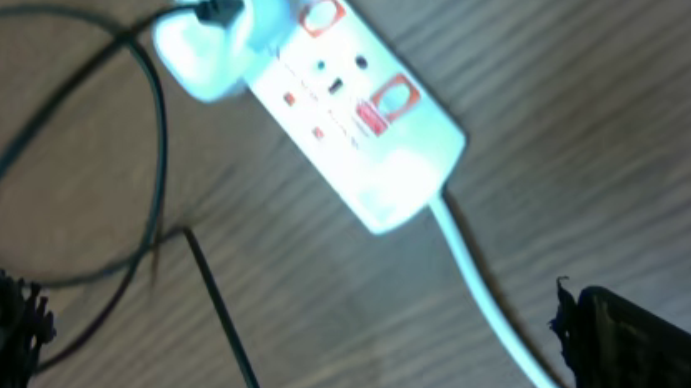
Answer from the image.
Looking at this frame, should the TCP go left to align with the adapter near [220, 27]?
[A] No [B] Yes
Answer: B
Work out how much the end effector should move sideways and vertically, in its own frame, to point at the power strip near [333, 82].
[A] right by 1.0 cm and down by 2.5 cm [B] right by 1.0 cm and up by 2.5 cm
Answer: A
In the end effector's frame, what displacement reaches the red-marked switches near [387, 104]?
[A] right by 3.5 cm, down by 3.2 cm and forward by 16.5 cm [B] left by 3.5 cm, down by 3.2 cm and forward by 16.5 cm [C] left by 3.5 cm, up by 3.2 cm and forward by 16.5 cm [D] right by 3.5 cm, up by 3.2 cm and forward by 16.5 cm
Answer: A
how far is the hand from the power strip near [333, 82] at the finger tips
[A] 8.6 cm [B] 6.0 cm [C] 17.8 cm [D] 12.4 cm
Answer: C
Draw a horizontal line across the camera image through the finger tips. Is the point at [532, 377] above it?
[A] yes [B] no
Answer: B
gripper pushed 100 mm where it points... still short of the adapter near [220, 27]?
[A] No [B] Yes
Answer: B
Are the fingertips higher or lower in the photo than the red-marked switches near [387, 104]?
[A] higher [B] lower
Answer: B
